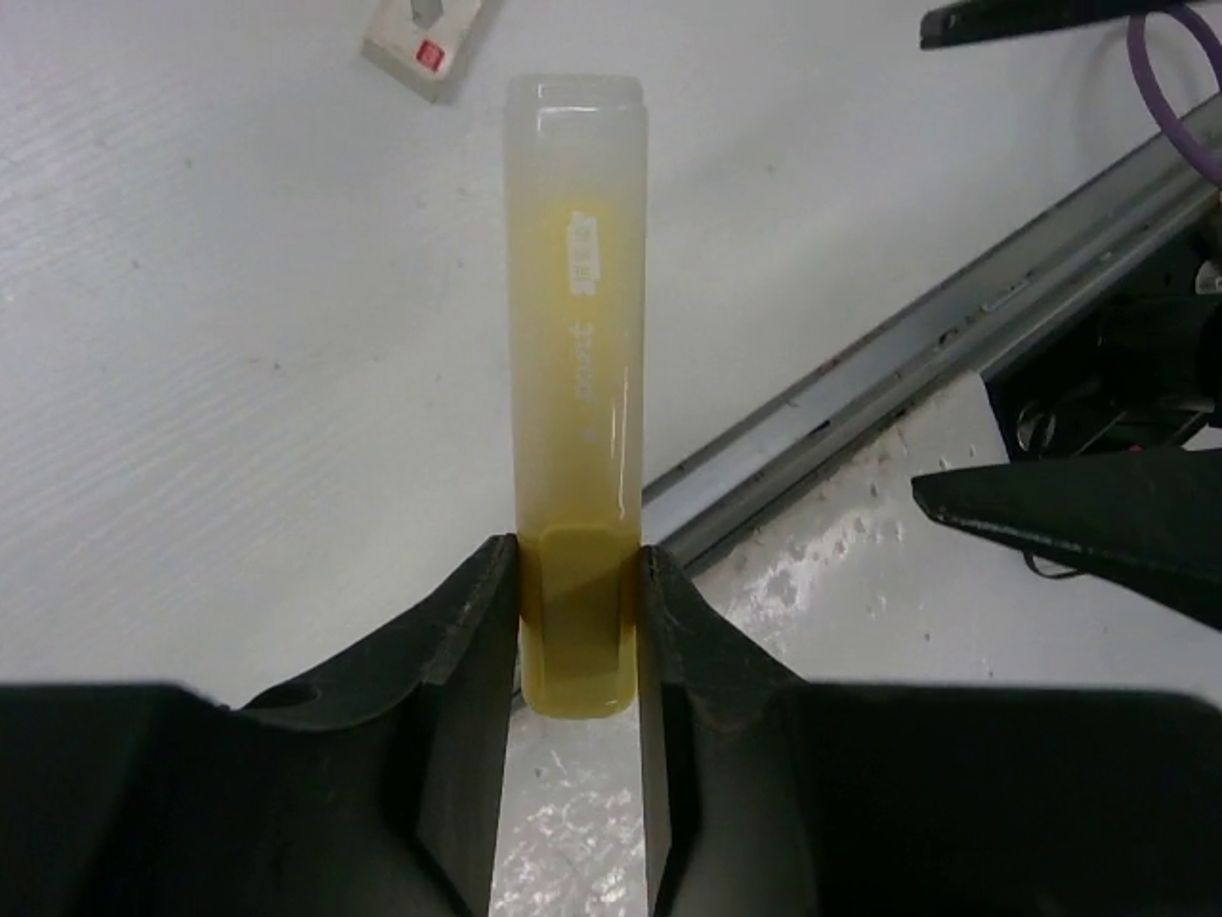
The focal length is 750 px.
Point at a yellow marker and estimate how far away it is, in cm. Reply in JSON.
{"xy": [575, 128], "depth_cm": 11.6}
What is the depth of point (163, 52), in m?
0.243
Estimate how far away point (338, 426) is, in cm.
28.1
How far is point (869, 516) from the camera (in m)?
0.385
